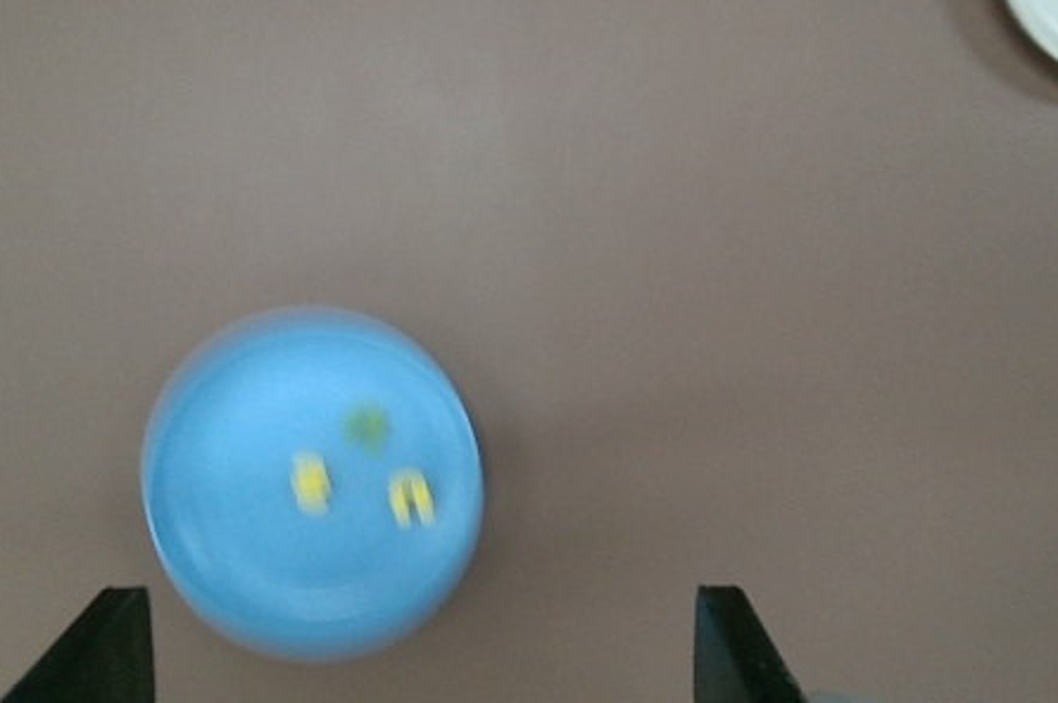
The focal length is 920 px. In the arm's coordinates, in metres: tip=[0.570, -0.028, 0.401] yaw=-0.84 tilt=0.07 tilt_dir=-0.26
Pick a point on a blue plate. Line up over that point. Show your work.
Blue plate: at (315, 483)
Going straight down, the gripper lands at: (432, 325)
Error right in the image ≈ -0.073 m
Error up in the image ≈ -0.094 m
Image right, in the arm's axes = (cos(yaw), sin(yaw)) = (cos(-0.84), sin(-0.84)) = (0.667, -0.745)
Image up, in the arm's axes = (-sin(yaw), cos(yaw)) = (0.745, 0.667)
Move = error right · image right + error up · image up = -0.073 · (0.667, -0.745) + (-0.094) · (0.745, 0.667) = (-0.119, -0.008) m
Target = tip + move = (0.570, -0.028) + (-0.119, -0.008) = (0.451, -0.036) m
Length of the move = √((-0.119)² + (-0.008)²) = 0.119 m
Lined up before moving (within 0.02 m)? 0.119 ≥ 0.02, so no
